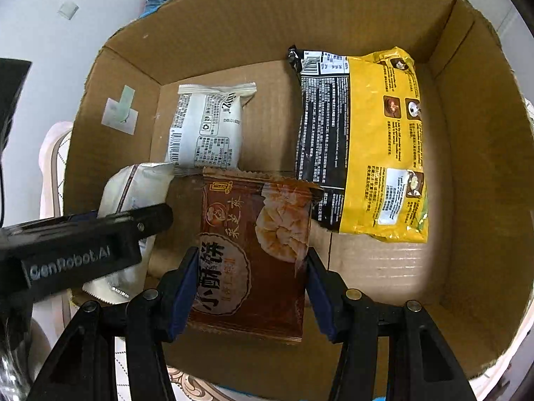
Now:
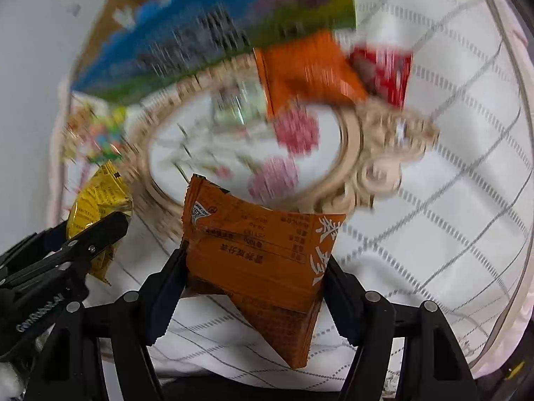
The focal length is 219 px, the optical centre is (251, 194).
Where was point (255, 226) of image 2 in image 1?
moved
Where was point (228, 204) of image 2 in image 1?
moved
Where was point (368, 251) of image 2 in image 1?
out of view
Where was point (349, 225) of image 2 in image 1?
out of view
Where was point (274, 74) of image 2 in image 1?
hidden
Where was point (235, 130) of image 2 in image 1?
hidden
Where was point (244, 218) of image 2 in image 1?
moved
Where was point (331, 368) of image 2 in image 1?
out of view
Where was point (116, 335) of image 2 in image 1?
on the gripper
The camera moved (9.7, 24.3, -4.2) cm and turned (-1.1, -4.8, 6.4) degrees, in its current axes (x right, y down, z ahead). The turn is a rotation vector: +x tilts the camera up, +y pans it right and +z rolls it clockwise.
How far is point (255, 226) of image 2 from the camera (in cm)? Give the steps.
Same point in image 1: it moved, so can't triangulate
Depth ≈ 9.9 cm
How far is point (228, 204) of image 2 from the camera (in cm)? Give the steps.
Same point in image 1: it moved, so can't triangulate
Depth ≈ 10.8 cm
